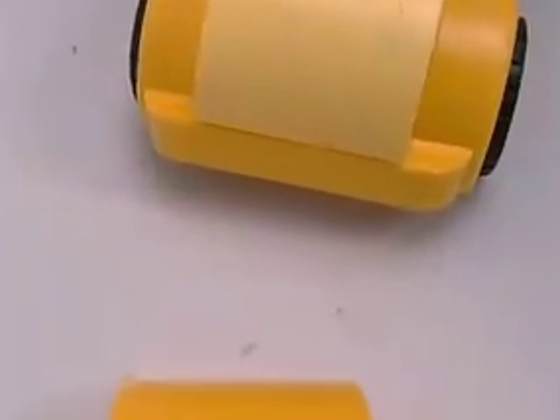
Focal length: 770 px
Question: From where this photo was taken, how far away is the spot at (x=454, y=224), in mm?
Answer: Approximately 136 mm.

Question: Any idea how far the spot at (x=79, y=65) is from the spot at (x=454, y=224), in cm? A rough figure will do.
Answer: Approximately 8 cm.

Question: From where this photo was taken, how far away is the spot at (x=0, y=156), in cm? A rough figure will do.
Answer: Approximately 14 cm.

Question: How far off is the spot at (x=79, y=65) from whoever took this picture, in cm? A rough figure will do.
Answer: Approximately 15 cm.

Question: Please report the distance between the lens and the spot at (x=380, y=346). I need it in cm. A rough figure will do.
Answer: Approximately 12 cm.

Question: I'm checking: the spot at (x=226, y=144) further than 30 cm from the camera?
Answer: No.

